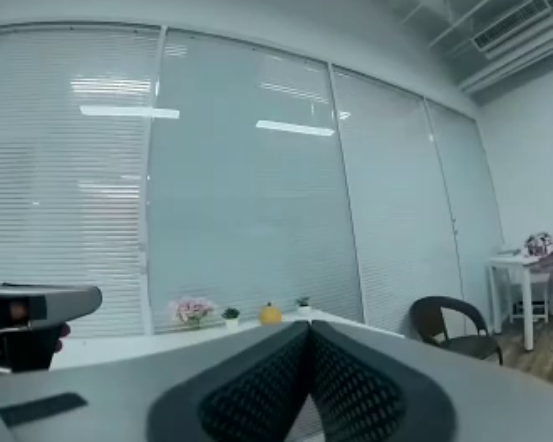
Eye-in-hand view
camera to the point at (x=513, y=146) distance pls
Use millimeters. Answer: about 2046 millimeters
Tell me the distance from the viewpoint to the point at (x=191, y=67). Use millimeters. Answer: about 1237 millimeters
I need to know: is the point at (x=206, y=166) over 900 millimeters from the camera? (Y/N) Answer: Y
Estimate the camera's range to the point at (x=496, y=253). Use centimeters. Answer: about 204.6 centimeters
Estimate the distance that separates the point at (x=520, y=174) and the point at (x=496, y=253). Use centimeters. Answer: about 93.9 centimeters
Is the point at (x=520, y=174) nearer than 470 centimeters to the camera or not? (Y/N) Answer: Y
